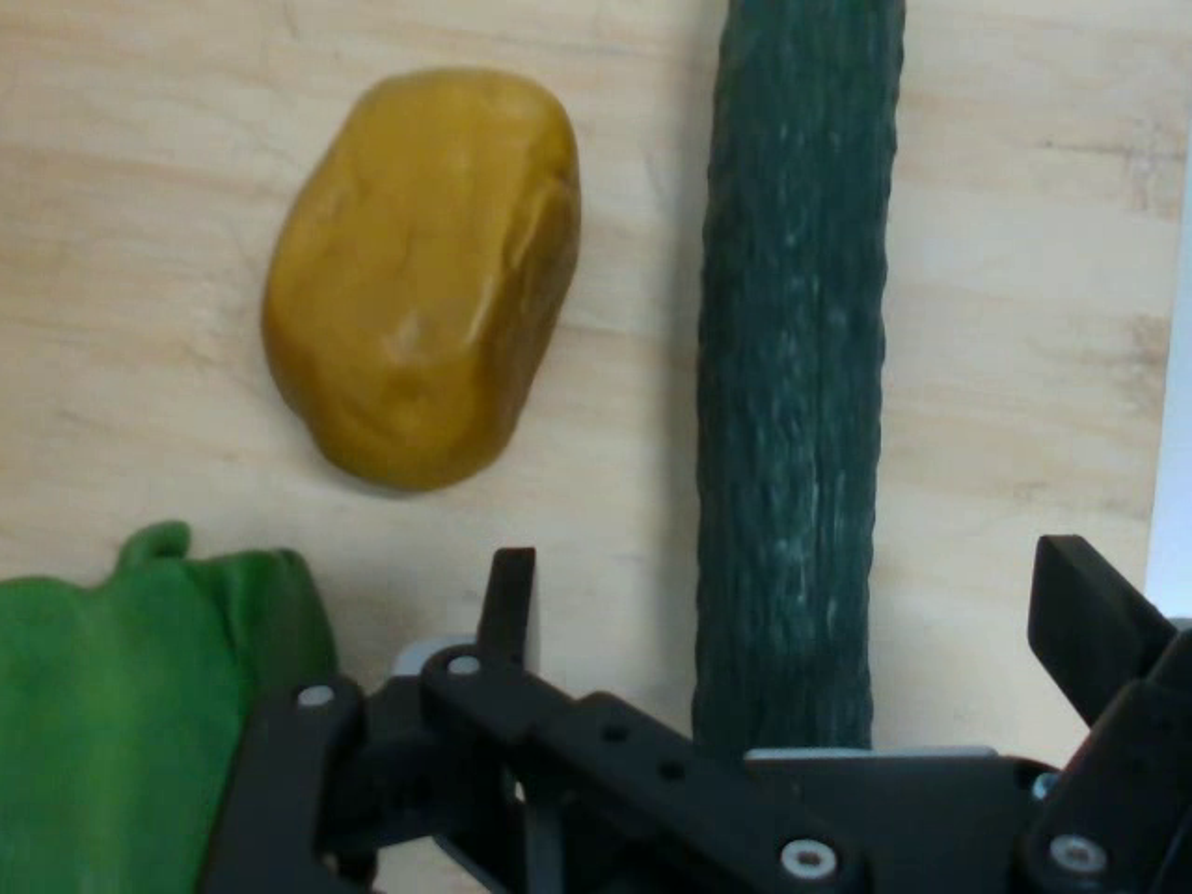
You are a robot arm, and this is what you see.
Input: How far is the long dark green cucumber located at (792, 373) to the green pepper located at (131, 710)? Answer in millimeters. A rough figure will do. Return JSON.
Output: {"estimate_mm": 136}
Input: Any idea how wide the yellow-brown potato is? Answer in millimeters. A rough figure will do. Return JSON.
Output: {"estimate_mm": 61}
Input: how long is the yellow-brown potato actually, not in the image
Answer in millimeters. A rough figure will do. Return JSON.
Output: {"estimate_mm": 90}
